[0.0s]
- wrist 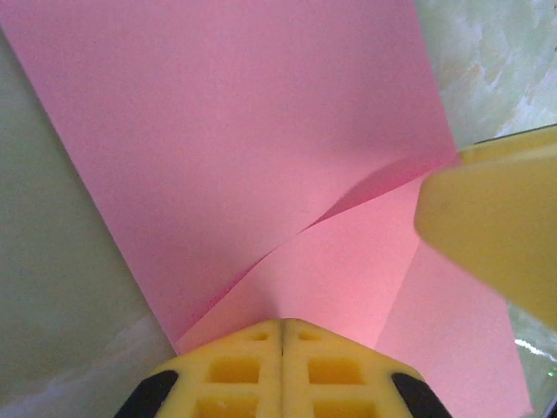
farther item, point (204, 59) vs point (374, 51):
Point (374, 51)
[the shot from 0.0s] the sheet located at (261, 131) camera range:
81 millimeters
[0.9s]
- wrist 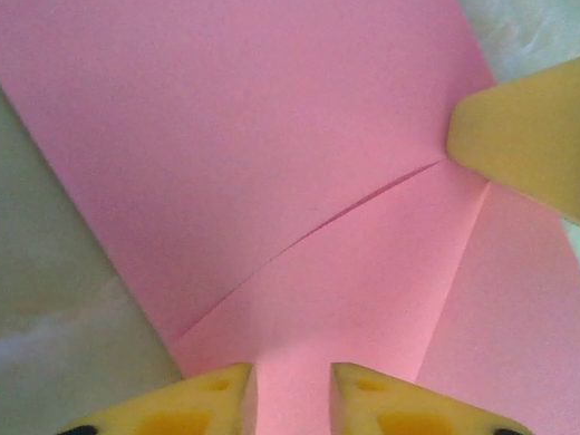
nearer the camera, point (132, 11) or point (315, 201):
Point (132, 11)
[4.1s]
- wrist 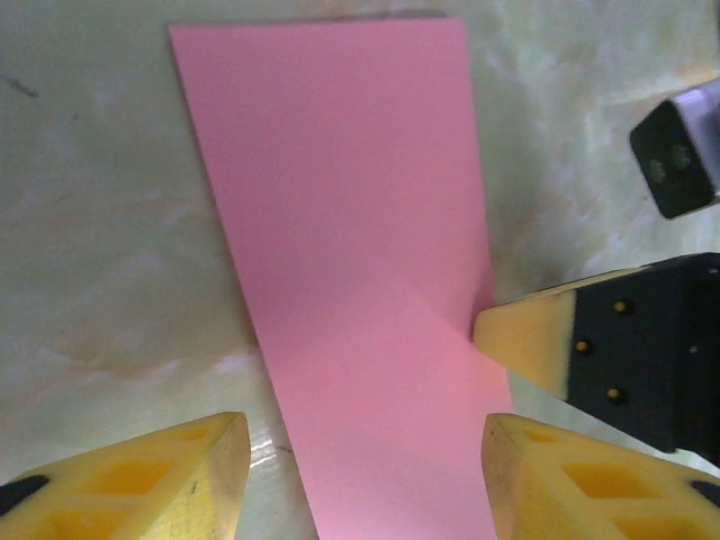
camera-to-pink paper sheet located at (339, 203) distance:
137 millimeters
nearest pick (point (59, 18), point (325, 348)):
Point (59, 18)
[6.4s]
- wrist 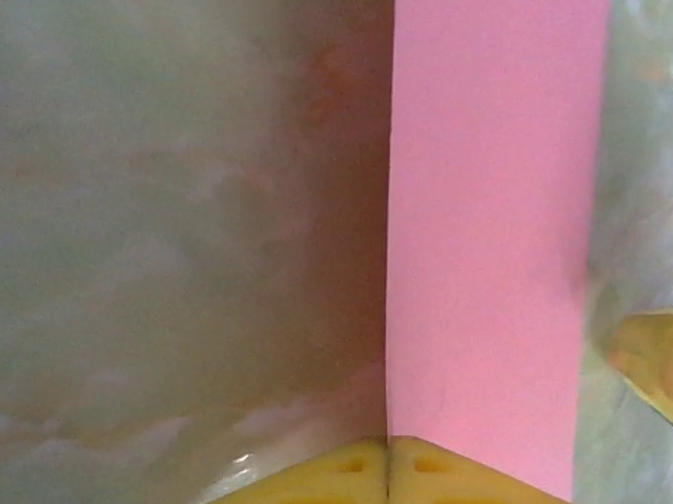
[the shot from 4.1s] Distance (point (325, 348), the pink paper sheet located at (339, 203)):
45 millimeters
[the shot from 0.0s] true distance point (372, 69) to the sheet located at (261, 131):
41 millimeters
